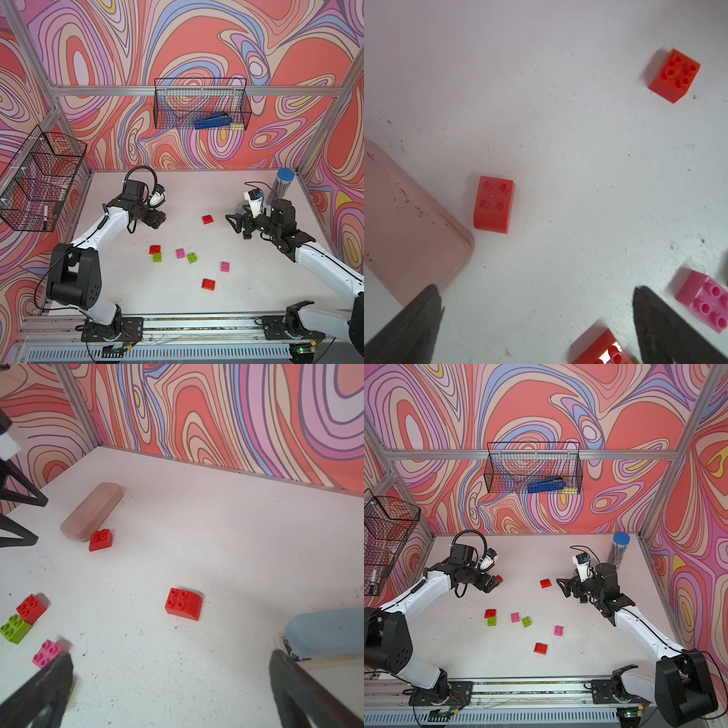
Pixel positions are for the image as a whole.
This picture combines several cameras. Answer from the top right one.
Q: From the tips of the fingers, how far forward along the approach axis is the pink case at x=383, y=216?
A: 8.8 centimeters
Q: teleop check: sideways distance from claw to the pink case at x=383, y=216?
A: Left: 12.7 centimeters
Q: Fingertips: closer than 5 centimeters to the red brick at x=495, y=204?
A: No
